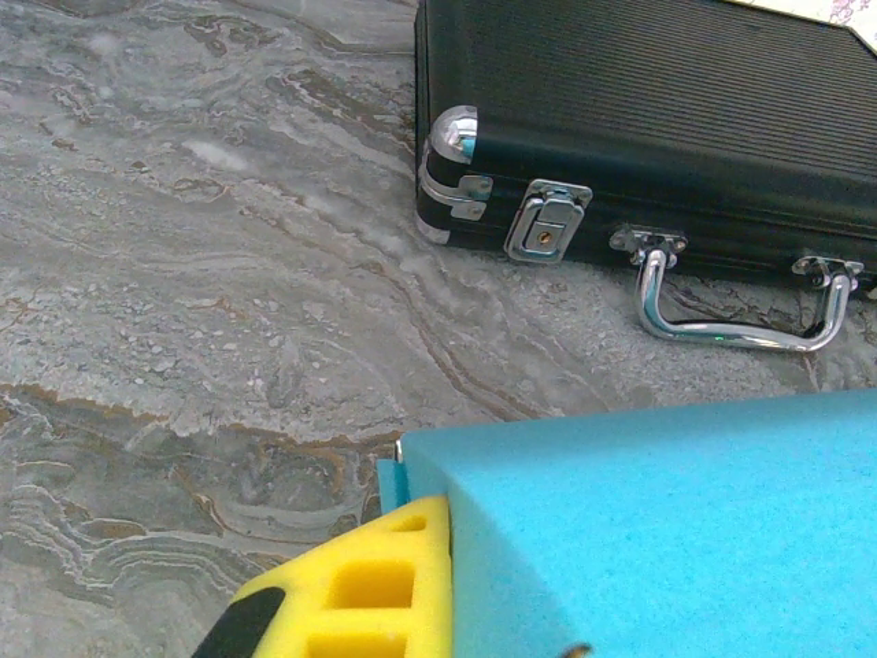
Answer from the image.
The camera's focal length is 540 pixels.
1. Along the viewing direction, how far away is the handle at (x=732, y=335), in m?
0.241m
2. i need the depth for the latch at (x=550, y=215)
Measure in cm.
21.7cm
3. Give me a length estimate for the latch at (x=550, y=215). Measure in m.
0.037m
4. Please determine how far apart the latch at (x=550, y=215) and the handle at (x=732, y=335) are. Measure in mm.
103mm
